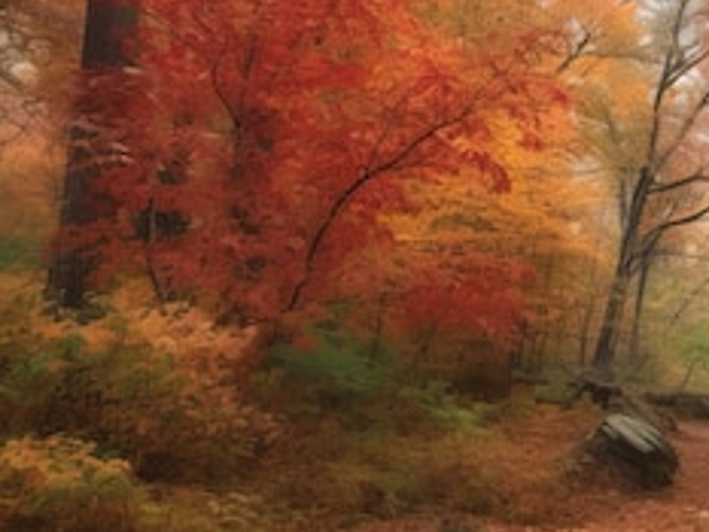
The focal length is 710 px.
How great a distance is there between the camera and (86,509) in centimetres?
450

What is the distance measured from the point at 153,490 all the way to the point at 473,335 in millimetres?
7292

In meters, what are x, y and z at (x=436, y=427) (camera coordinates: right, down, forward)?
(1.12, 1.94, 9.14)

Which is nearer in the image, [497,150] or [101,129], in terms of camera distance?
[101,129]

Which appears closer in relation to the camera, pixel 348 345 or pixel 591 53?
pixel 348 345

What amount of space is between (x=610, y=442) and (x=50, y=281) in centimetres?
639

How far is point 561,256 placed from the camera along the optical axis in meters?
13.7

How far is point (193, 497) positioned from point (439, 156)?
3249 millimetres

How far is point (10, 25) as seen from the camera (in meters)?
12.4

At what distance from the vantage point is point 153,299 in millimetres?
7752

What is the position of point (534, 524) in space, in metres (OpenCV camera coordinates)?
(1.70, 2.34, 6.67)

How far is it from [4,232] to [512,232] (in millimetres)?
10995

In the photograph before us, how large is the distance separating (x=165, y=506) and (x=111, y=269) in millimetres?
3165

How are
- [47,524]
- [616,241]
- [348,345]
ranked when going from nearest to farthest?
[47,524] → [348,345] → [616,241]

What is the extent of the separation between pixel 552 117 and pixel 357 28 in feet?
9.64

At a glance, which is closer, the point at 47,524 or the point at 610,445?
the point at 47,524

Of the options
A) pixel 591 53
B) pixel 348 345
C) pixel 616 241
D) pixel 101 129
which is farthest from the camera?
pixel 616 241

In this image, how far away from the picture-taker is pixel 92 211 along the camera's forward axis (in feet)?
26.1

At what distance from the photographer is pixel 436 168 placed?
22.0 ft

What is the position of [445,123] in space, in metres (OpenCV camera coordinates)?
(0.85, -1.30, 6.39)

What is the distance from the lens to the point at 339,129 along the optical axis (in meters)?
6.64

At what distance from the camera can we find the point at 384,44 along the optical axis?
7.26 m

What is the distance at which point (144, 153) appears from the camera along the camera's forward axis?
7059 millimetres
